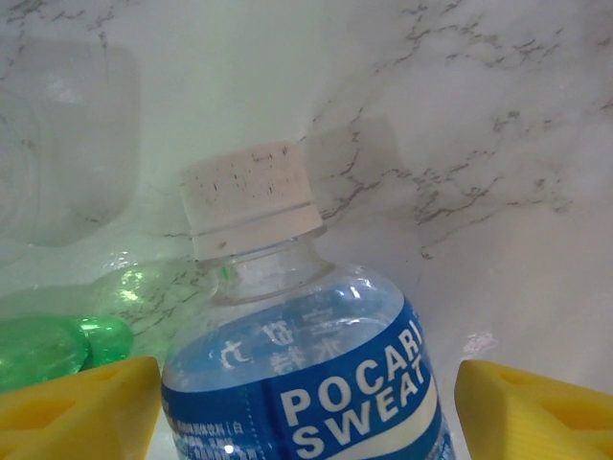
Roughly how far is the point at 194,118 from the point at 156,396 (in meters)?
0.082

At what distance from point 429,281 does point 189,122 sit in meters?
0.093

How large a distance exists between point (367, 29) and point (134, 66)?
0.245 feet

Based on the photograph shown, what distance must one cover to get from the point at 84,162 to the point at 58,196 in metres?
0.016

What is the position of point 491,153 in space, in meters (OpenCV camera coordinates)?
(0.056, -0.024, 0.113)

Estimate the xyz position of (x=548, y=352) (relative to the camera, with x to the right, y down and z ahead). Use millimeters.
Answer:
(77, 38, 118)

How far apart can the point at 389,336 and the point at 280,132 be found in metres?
0.073

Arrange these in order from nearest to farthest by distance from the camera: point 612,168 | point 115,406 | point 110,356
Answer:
point 115,406, point 612,168, point 110,356

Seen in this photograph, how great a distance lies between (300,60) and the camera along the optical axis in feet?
0.378

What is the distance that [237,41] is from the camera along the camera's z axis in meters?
0.117

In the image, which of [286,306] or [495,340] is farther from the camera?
[495,340]

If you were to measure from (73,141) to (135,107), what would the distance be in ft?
0.083

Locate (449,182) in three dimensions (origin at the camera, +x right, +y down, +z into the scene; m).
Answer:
(0.044, -0.015, 0.115)

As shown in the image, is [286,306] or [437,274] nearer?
[286,306]

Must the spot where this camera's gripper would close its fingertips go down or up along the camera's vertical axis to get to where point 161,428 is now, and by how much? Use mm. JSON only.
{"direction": "down", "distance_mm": 36}

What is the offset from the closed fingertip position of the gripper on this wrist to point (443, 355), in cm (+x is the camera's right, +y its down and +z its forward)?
(4.4, 0.4, 2.9)

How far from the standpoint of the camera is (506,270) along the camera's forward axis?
0.382 feet

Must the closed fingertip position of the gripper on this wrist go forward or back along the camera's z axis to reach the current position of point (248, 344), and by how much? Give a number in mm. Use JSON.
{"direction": "back", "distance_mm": 18}

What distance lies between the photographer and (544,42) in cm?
10.7

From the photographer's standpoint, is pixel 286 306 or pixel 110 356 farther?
pixel 110 356

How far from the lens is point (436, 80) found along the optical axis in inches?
4.40

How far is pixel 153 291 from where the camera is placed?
0.131 meters

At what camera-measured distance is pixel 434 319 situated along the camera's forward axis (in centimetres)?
12.1

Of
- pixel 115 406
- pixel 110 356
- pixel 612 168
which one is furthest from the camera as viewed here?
pixel 110 356

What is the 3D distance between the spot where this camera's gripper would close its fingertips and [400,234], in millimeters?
53

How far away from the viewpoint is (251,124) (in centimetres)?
12.0

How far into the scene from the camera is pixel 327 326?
0.073 m
